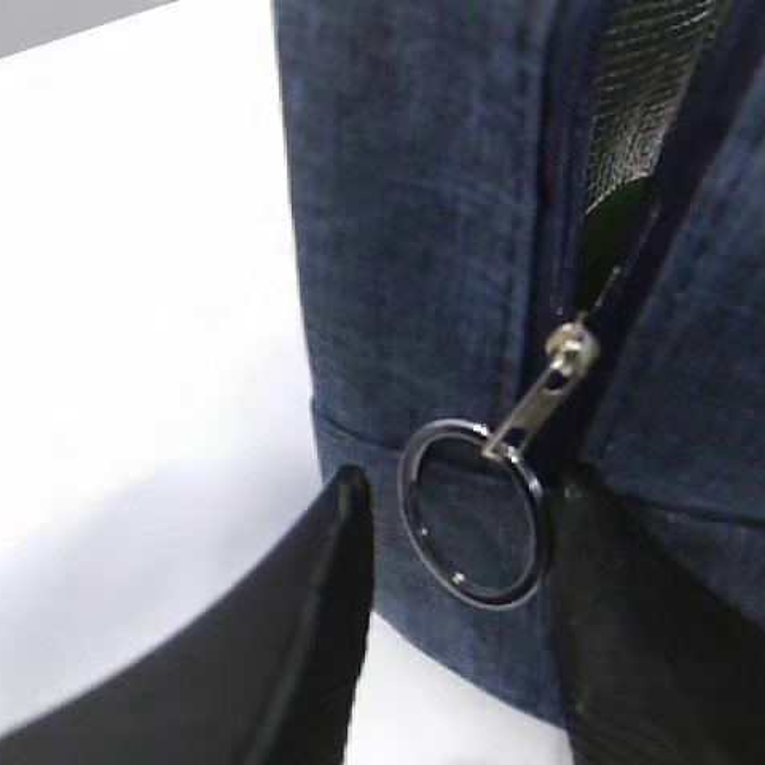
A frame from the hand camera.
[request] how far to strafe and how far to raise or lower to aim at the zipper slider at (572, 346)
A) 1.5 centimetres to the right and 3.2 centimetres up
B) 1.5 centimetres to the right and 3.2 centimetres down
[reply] A) 1.5 centimetres to the right and 3.2 centimetres up
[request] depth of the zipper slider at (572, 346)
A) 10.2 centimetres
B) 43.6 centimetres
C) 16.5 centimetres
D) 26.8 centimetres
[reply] A) 10.2 centimetres
